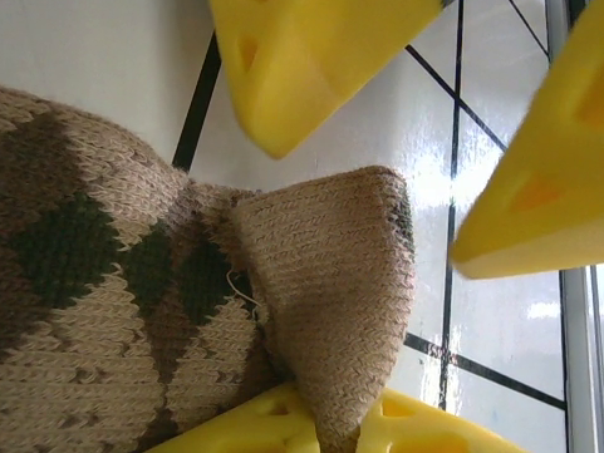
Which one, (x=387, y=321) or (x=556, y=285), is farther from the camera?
(x=556, y=285)

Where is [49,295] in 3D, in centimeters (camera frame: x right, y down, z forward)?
(-3.4, 0.9, 6.7)

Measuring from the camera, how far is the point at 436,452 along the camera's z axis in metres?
0.07

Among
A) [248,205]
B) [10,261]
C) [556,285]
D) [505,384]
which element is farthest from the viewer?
[556,285]

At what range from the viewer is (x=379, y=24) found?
0.332 feet

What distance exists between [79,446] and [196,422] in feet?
0.06

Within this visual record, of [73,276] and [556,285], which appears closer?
[73,276]

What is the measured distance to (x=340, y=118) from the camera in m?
0.14

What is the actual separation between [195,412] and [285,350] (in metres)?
0.02

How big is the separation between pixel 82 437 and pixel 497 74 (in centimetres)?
22.4

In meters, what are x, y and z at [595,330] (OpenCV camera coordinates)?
(0.154, 0.055, 0.254)

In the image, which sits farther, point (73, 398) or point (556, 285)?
point (556, 285)

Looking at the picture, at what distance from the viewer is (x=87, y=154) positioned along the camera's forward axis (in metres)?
0.07

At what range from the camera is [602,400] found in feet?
0.78

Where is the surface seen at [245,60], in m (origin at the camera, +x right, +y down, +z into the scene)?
(-0.010, -0.029, 0.088)

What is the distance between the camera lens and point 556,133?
5.9cm

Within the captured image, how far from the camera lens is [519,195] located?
0.06 m

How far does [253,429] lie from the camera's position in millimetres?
73

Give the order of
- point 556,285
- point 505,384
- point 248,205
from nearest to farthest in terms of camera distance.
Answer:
point 248,205
point 505,384
point 556,285

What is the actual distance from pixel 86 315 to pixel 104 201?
0.054ft

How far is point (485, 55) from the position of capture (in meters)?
0.22

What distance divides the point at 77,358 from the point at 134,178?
0.03 meters
